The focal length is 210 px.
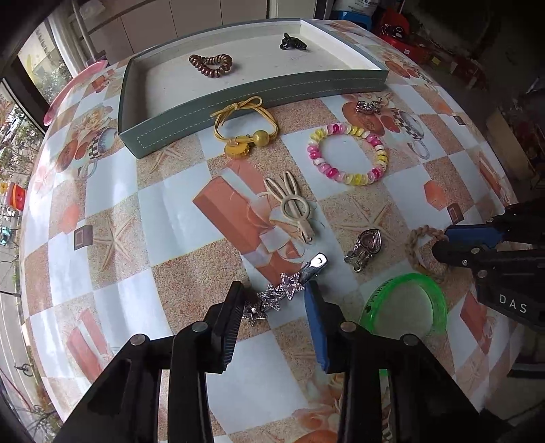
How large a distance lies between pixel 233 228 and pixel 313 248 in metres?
0.05

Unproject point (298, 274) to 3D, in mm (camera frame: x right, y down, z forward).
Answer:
(14, 26, 127)

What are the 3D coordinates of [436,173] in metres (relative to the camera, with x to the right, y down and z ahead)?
(0.165, -0.061, 0.162)

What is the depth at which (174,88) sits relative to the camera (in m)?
0.18

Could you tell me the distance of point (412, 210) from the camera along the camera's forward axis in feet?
0.48

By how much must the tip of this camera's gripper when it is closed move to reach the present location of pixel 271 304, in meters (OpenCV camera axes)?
(-0.001, 0.009, -0.008)

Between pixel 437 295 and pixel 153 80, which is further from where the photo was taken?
pixel 153 80

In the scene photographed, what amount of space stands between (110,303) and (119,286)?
16mm

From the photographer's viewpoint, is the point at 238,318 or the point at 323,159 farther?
the point at 323,159

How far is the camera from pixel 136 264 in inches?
4.93

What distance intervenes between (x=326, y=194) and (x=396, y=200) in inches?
2.43

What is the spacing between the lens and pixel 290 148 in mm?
158

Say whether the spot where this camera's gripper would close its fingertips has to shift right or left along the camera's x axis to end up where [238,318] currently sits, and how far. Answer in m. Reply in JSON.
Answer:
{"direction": "left", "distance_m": 0.017}

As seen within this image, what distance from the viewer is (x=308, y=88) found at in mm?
163

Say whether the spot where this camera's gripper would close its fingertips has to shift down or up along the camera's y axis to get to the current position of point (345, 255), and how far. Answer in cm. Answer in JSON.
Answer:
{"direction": "up", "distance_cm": 2.0}

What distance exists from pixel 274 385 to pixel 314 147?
17.1cm

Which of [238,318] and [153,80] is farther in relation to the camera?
[153,80]

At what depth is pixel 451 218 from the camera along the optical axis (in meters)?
0.15

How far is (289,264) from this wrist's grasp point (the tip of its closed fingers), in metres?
0.02

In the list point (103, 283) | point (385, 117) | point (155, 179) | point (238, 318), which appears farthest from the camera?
point (385, 117)

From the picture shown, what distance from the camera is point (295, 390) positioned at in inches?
4.21

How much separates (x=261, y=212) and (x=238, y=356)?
0.315 ft

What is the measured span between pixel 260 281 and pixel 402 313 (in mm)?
104

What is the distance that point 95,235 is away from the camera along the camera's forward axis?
0.13 meters

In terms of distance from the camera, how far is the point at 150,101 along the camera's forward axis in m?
0.17

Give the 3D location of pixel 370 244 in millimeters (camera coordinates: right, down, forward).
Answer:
(65, 7, 133)

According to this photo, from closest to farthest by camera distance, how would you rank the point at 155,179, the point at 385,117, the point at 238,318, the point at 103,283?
the point at 238,318 → the point at 103,283 → the point at 155,179 → the point at 385,117
